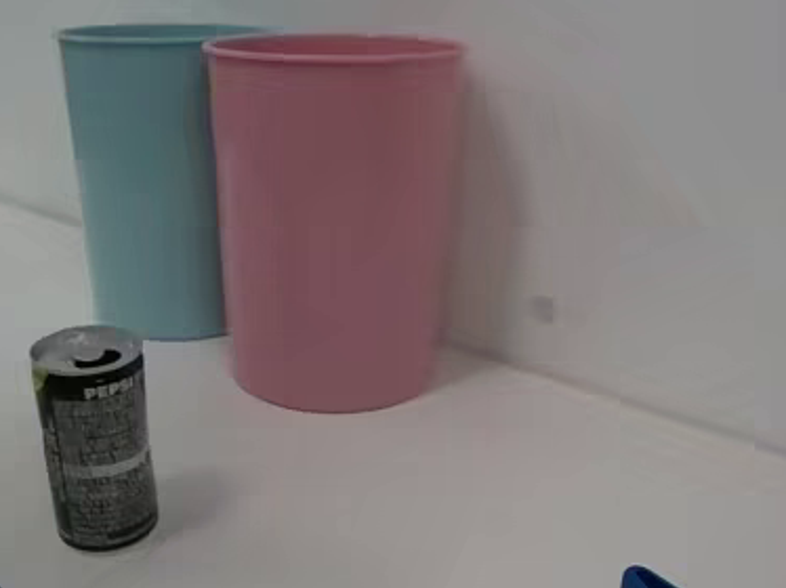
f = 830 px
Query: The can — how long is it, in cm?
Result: 11.1
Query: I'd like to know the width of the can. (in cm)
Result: 4.9
